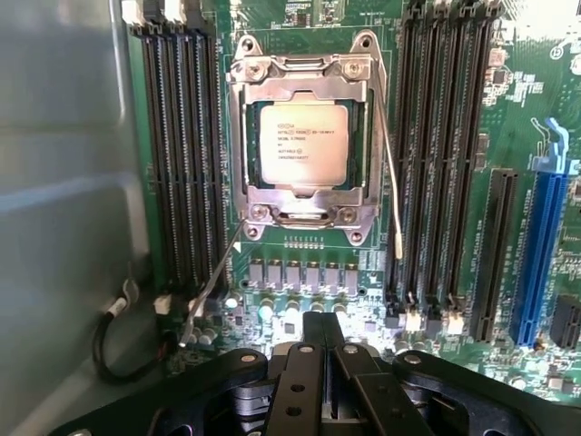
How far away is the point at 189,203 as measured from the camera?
0.197 metres

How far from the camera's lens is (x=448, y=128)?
16.5 cm

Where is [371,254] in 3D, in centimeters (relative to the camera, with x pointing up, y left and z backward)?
(-1.7, -4.3, -18.9)

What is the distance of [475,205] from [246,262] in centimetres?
12.3

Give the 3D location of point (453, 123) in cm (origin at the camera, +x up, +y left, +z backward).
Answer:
(4.6, -7.5, -16.3)

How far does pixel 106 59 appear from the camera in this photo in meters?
0.168

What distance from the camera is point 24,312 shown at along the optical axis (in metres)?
0.133

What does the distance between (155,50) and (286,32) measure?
65 mm

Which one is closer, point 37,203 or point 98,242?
point 37,203

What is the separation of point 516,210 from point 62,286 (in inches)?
8.36

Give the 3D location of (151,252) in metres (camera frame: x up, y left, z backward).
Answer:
(-0.018, 0.082, -0.210)

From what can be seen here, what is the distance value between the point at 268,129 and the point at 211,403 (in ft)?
0.404

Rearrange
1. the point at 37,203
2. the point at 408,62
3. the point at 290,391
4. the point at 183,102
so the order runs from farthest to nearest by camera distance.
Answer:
the point at 183,102 > the point at 408,62 > the point at 37,203 > the point at 290,391

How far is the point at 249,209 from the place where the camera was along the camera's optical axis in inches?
7.37

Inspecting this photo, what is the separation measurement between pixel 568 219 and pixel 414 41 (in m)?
0.113

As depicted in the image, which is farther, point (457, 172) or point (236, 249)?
point (236, 249)

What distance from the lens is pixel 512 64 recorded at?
0.515 ft

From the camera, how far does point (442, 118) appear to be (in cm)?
16.4

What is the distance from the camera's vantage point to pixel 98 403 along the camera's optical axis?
6.73 inches

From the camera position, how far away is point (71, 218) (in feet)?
0.504

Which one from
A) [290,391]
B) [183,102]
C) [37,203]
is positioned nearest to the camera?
[290,391]

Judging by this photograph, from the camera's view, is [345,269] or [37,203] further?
[345,269]

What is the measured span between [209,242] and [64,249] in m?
0.072
